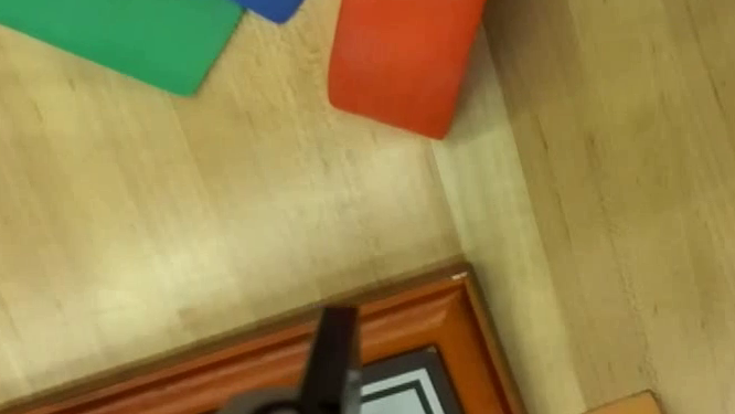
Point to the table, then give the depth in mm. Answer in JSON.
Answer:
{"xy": [664, 124], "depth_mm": 251}

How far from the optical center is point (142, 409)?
0.29m

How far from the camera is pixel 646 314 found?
26.8 cm

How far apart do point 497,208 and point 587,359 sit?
0.208 ft

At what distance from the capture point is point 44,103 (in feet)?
0.94

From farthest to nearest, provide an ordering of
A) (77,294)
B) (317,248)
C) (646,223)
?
(77,294) → (317,248) → (646,223)

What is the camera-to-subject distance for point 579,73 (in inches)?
9.92

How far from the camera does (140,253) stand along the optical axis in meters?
0.30

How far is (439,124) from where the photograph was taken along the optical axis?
0.780 ft

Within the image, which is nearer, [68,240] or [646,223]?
[646,223]

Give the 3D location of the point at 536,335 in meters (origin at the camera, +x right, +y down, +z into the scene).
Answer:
(0.059, 0.045, 0.277)

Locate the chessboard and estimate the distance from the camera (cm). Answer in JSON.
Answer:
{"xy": [453, 308], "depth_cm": 26.2}

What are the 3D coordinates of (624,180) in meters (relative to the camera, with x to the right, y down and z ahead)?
(0.084, -0.009, 0.258)

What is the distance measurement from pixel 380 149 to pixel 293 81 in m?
0.04

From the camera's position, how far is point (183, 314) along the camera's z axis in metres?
0.30

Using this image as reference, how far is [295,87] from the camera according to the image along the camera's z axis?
0.887ft

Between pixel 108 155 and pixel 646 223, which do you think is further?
pixel 108 155

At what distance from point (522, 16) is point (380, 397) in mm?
132

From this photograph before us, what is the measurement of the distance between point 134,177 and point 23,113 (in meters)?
0.04
